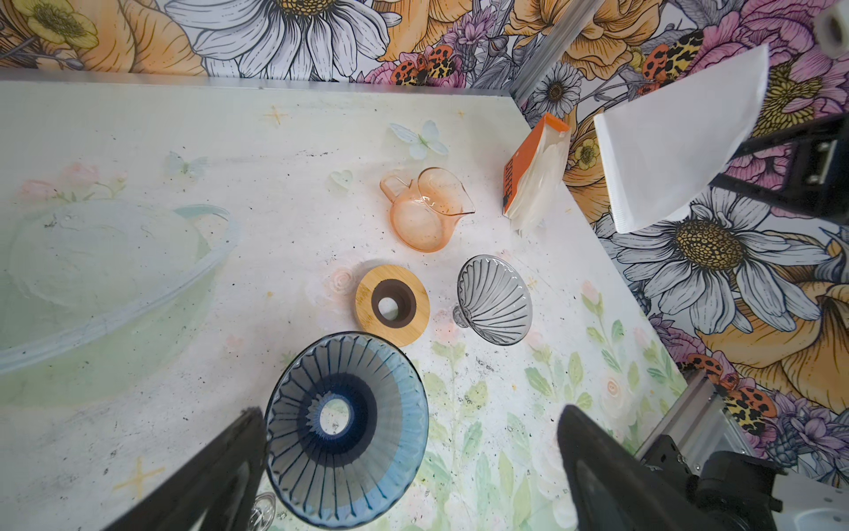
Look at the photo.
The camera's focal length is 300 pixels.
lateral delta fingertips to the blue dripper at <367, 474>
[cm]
For the fingers to line up with the blue dripper at <367, 474>, the hand should shift 2.8 cm left.
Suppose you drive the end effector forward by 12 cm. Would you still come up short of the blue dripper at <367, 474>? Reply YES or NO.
NO
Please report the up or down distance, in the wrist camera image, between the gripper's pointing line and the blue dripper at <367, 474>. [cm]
In the gripper frame, the vertical correction needed to align with the blue dripper at <367, 474> is 11.5 cm down.
